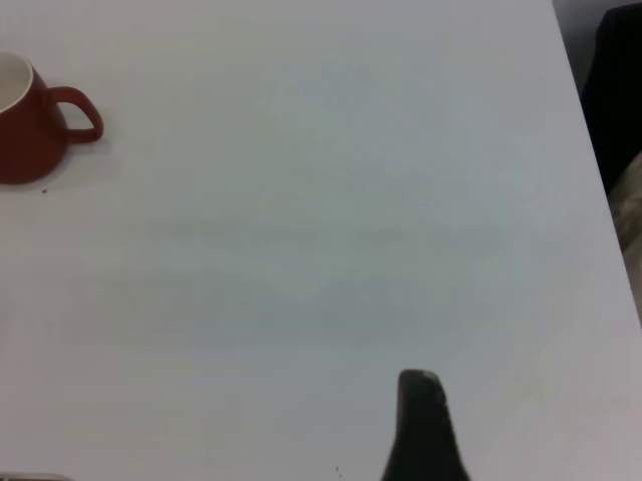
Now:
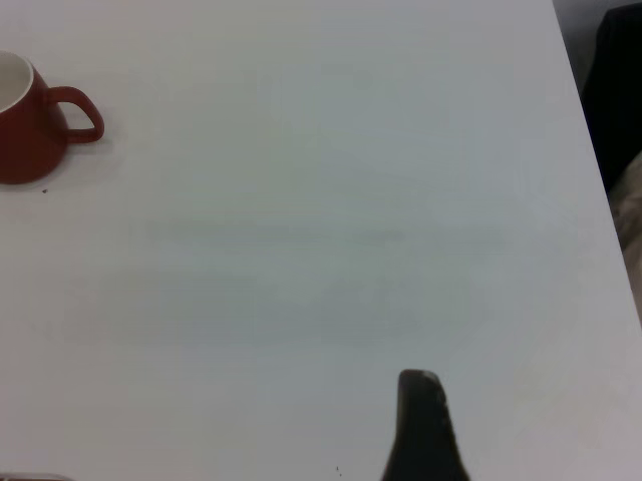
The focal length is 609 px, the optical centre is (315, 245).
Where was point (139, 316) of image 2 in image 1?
[139, 315]
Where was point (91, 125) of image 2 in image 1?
[91, 125]
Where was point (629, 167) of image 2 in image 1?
[629, 168]
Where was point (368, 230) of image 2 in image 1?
[367, 230]
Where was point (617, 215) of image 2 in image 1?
[617, 216]
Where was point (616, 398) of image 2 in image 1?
[615, 397]
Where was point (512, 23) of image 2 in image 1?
[511, 23]
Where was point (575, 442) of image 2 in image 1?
[574, 441]
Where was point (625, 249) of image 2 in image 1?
[625, 248]
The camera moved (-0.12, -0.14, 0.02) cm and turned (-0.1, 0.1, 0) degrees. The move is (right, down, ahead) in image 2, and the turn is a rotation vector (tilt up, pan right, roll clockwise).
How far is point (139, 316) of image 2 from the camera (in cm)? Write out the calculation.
In image 1: (139, 315)
Lens distortion: small
With the camera's turn undone = (139, 315) rotated by (0.1, -0.1, 0) degrees = (138, 314)
Disparity in y = 314 − 316 = -2 px, too small to triangulate
Depth by eye ≈ 49.3 cm
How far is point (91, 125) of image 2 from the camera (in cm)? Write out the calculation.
In image 1: (91, 125)
Lens distortion: small
With the camera's turn undone = (91, 125) rotated by (0.1, -0.1, 0) degrees = (90, 124)
Disparity in x = 90 − 91 = -1 px, too small to triangulate
Depth by eye ≈ 58.0 cm
